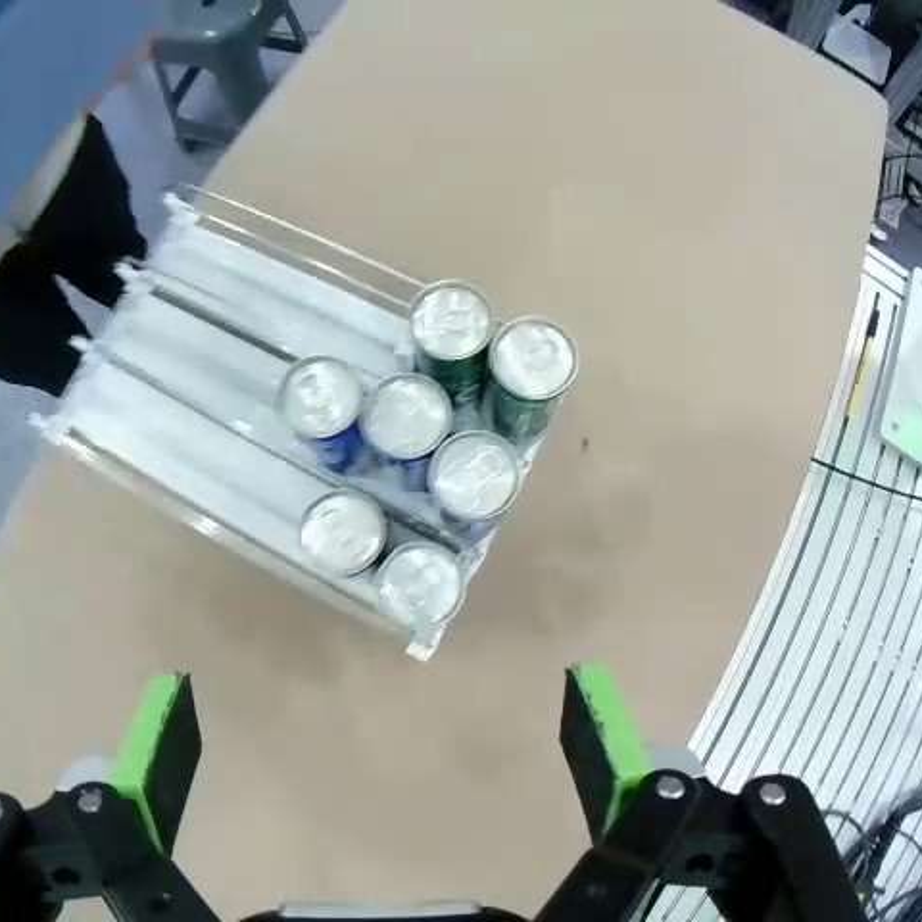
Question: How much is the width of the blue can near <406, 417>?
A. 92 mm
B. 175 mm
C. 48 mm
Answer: C

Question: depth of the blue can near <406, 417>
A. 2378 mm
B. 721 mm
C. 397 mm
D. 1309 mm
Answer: C

